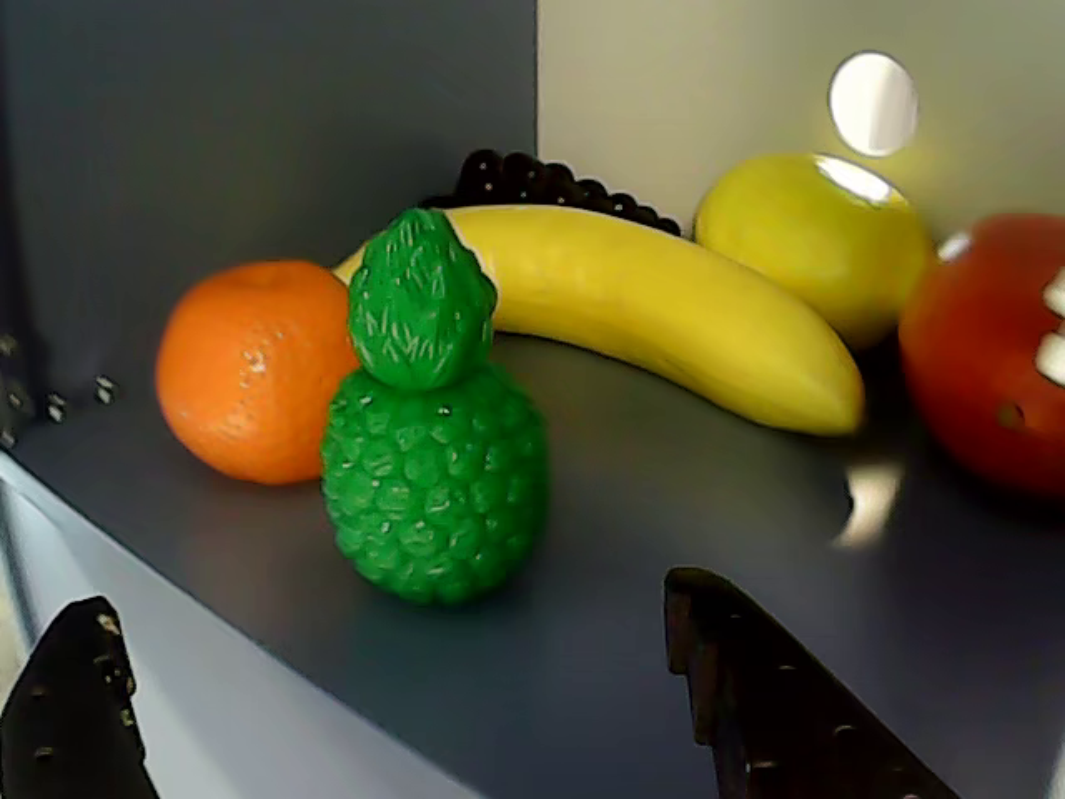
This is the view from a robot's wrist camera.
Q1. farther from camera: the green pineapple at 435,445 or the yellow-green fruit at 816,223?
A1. The yellow-green fruit

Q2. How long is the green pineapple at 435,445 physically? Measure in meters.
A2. 0.066 m

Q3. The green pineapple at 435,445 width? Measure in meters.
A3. 0.034 m

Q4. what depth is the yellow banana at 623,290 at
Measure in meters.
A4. 0.280 m

